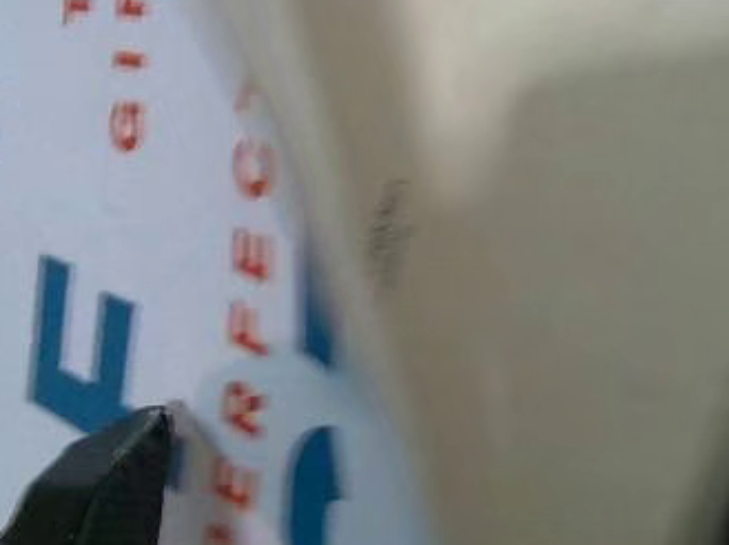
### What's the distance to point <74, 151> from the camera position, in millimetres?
129 millimetres

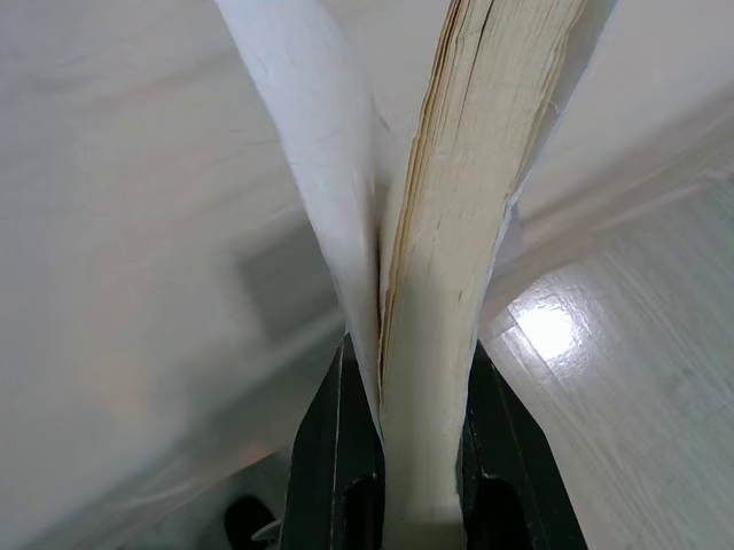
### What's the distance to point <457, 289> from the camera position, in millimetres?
64 millimetres

